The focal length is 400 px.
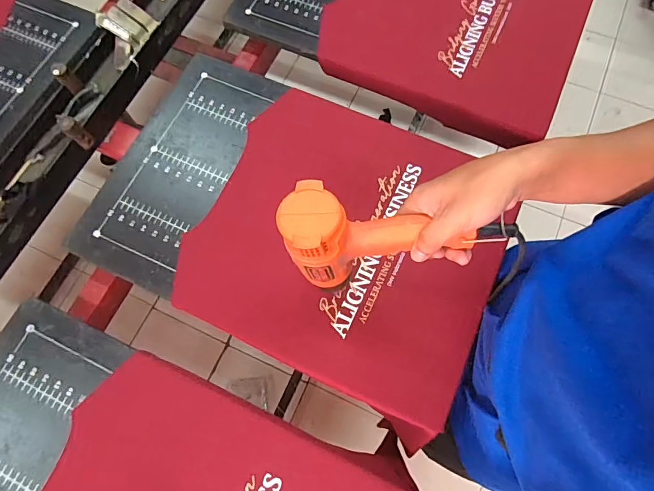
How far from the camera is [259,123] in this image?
0.656 metres

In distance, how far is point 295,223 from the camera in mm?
366

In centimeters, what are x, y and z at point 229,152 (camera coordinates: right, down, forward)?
(-15.8, -15.0, 64.9)

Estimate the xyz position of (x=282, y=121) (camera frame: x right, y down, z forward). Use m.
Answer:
(-0.072, -0.202, 0.655)

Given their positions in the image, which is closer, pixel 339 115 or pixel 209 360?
pixel 339 115

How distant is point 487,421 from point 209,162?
1.753 ft

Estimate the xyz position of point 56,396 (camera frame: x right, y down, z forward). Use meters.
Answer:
(-0.361, 0.200, 0.537)

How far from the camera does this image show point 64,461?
1.689 ft

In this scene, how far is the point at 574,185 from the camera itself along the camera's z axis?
36.8cm

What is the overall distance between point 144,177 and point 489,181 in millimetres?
524

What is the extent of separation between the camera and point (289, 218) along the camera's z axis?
0.368 meters

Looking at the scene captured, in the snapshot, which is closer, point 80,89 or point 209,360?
point 80,89

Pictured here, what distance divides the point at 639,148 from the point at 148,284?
1.975 ft

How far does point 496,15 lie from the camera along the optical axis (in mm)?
737

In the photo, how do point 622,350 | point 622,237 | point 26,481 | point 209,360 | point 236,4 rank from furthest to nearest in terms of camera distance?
point 209,360, point 236,4, point 26,481, point 622,237, point 622,350

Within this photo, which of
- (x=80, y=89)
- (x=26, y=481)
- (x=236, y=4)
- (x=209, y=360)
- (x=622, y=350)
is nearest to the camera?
(x=622, y=350)

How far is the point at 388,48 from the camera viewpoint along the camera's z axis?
71.3cm

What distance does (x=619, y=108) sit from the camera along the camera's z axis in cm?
176.2

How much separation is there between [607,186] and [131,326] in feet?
4.428

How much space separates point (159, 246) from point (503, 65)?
0.642m

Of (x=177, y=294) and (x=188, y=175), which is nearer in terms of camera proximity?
(x=177, y=294)

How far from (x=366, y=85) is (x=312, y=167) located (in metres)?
0.202

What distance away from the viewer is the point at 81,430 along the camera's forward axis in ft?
1.726
